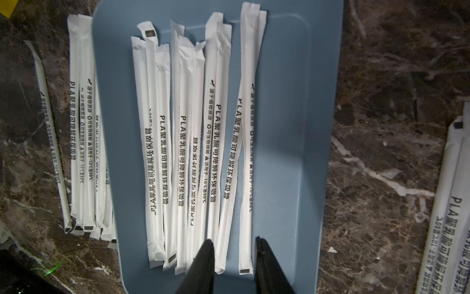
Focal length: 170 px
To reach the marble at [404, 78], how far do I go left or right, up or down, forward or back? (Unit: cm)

right 13.1 / up 7.8 / forward 7.5

